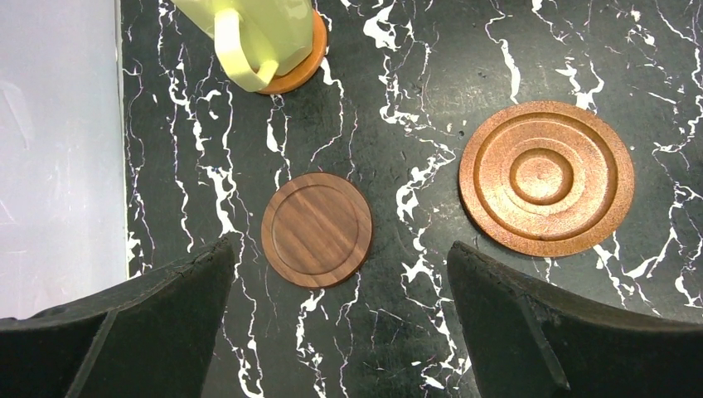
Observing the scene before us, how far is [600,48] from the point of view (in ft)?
0.850

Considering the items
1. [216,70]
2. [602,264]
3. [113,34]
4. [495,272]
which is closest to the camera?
[495,272]

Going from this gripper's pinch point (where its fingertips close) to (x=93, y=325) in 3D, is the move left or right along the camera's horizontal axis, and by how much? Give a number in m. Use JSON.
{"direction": "left", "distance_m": 0.045}

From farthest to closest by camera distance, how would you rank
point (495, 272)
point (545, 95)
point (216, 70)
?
point (216, 70), point (545, 95), point (495, 272)

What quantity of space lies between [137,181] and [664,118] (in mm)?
421

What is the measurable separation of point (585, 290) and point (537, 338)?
0.194 metres

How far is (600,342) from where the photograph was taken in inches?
2.37

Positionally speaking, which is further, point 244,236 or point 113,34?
point 113,34

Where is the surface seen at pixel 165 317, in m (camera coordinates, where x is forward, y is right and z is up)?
(0.092, -0.047, -0.030)

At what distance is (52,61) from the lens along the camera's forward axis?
0.330m

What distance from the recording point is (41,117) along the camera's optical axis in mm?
308

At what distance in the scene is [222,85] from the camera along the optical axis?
0.327m

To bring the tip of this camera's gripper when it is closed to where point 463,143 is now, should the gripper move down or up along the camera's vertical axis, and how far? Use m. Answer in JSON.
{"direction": "up", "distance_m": 0.062}

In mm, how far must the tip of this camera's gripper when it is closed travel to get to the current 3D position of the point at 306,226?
131

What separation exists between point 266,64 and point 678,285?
312mm

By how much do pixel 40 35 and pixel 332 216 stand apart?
0.321m

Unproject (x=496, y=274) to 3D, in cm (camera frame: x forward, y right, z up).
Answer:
(10.2, 4.3, -2.1)

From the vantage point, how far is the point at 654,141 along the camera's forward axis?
9.45 inches

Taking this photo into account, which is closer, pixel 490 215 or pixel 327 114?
pixel 490 215

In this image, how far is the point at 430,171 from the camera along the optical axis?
0.271 metres

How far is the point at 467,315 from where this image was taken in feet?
0.414

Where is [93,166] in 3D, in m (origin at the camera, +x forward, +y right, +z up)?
(0.341, -0.242, 0.035)

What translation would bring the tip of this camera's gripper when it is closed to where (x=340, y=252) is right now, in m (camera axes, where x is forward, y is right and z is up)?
(0.118, -0.001, -0.020)

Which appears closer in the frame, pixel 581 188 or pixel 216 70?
pixel 581 188

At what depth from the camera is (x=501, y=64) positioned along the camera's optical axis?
273mm

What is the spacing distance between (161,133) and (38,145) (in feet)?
0.315

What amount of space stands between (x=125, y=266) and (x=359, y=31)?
29.1cm
